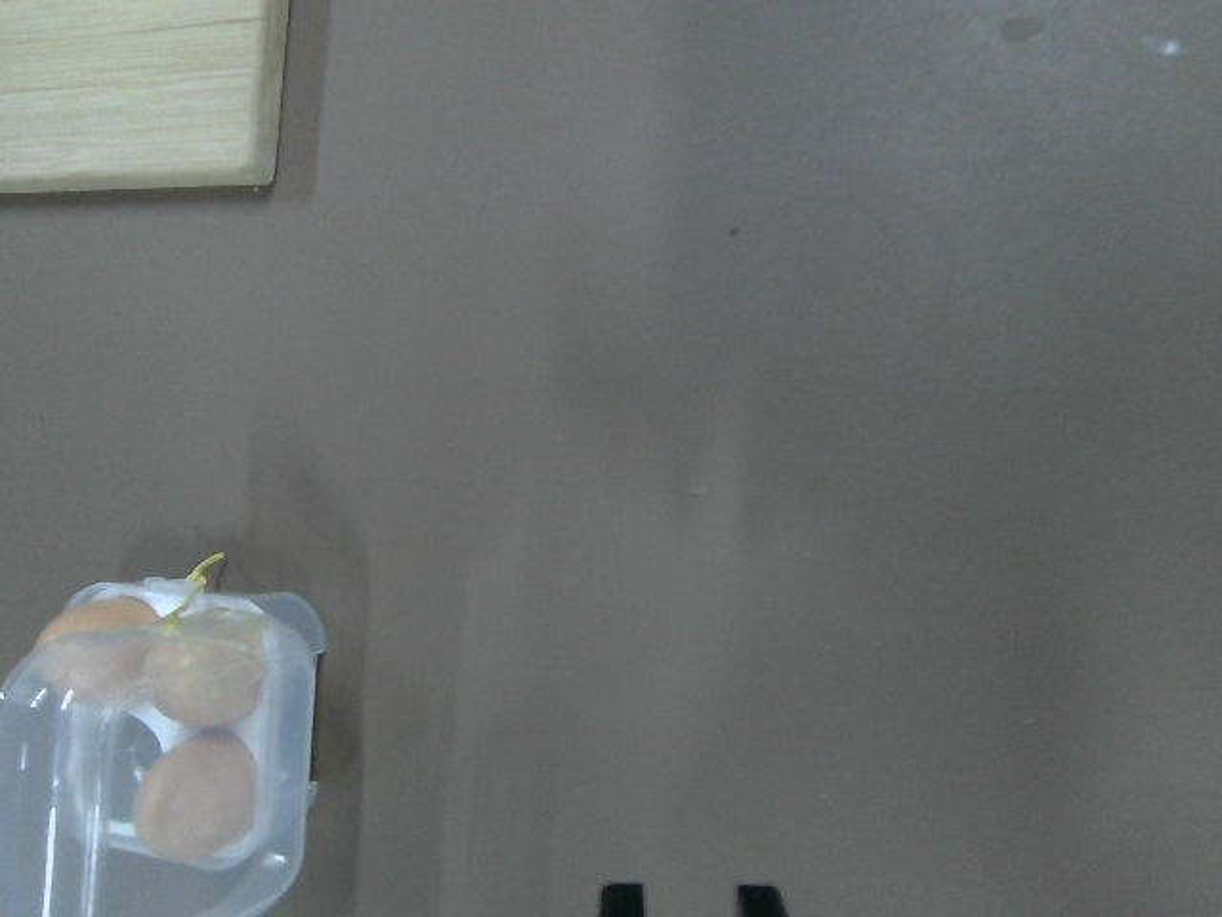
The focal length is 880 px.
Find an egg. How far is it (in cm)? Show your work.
Location: (193, 810)
Endpoints: (170, 751), (223, 846)
Size in the image = sqrt((223 - 170)^2 + (846 - 751)^2) = 109 px
Real size: about 3.9 cm
Distance = focal length * real size / size in the image = 880 * 3.9 / 109 = 31.5 cm
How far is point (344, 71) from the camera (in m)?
0.368
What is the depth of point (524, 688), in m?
0.332
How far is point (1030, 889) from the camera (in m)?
0.277
